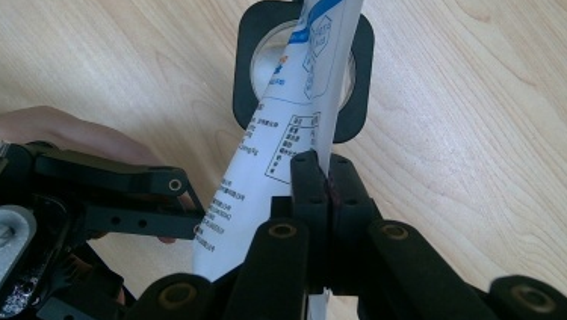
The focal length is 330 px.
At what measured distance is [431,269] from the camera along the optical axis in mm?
59

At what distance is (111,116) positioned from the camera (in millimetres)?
258

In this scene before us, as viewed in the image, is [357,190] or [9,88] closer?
[357,190]

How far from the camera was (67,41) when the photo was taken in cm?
25.5

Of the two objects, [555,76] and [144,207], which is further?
[555,76]

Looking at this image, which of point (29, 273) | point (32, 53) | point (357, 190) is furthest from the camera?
point (32, 53)

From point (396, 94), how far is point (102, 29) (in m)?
0.233

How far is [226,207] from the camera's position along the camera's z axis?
0.133 meters

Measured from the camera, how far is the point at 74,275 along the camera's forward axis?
0.145 metres

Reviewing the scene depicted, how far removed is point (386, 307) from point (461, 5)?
0.272 m

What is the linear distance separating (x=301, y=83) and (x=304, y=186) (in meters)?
0.061

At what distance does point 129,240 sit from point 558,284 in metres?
0.361

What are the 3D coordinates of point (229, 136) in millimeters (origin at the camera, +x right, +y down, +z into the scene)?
(-42, -18, 260)

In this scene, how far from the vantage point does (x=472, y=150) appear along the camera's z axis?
10.36 inches

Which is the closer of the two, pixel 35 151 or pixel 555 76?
pixel 35 151

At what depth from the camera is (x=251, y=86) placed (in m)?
0.177

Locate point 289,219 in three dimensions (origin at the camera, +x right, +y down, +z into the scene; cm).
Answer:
(0.1, 1.4, 7.7)

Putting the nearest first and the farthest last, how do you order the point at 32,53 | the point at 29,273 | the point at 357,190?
1. the point at 357,190
2. the point at 29,273
3. the point at 32,53

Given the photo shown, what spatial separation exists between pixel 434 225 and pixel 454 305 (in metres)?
0.239

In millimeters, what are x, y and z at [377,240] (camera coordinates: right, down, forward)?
(20, 17, 69)

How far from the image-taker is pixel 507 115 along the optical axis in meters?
0.262

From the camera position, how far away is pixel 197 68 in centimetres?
25.7

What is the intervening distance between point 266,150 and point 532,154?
250 millimetres
